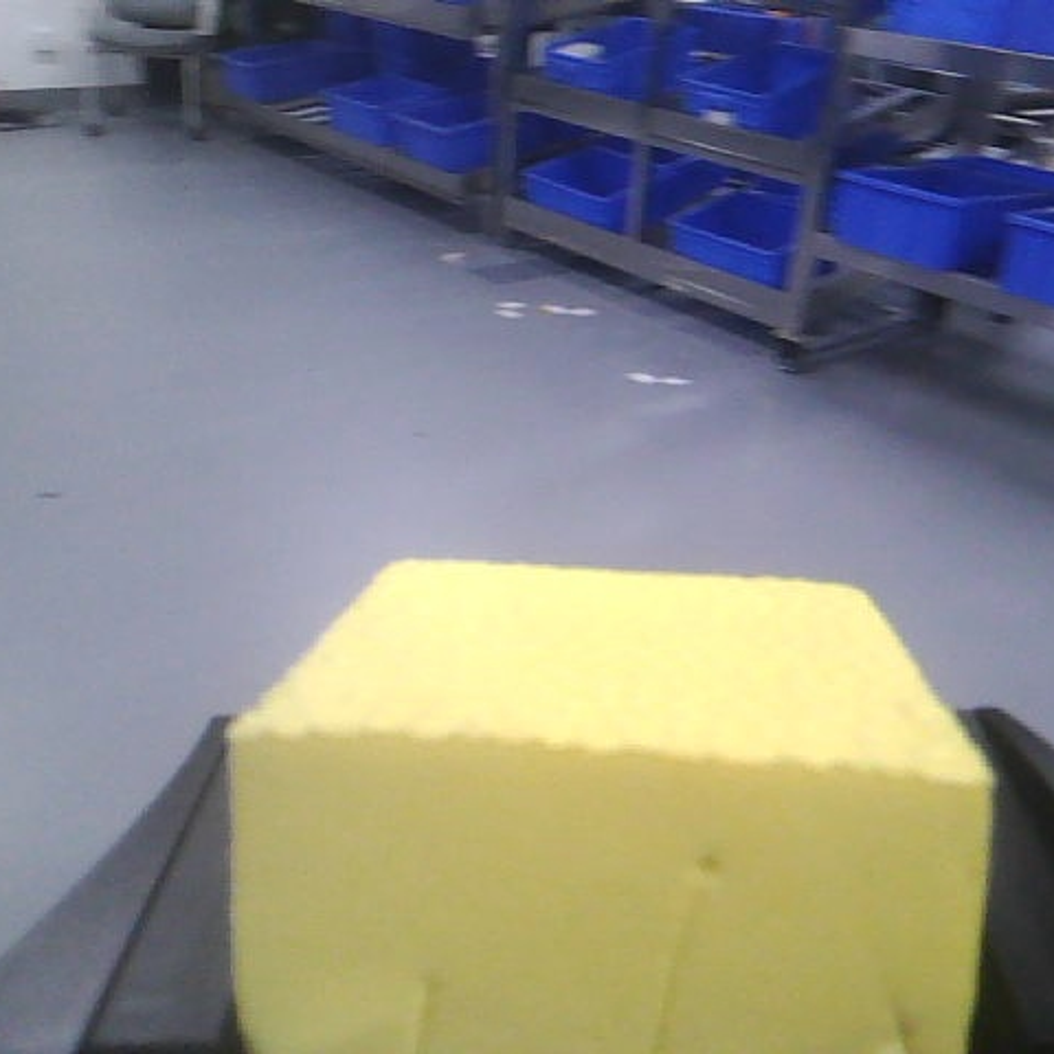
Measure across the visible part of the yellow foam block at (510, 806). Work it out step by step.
True size ≈ 5.4 cm
Endpoints: (233, 806), (991, 806)
Apparent size = 991 − 233 = 758 px
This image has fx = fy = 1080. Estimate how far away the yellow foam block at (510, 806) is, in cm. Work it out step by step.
Distance = focal length × true size ÷ apparent size = 1080 × 5.4 ÷ 758 = 7.7 cm
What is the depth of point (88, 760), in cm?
149.7
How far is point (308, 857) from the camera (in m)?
0.078
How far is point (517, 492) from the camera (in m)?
2.236
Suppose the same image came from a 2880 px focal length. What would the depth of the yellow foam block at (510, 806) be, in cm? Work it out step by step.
Distance = focal length × true size ÷ apparent size = 2880 × 5.4 ÷ 758 = 20.5 cm
